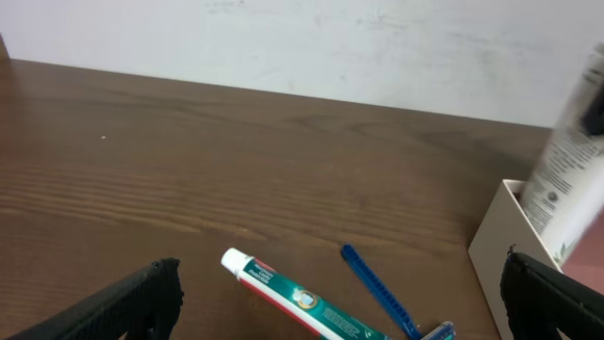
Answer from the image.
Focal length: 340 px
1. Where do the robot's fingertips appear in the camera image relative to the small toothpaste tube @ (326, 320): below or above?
above
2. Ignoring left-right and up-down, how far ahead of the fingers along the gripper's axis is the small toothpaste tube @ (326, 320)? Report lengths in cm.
9.6 centimeters
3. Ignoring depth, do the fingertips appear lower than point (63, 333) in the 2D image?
no
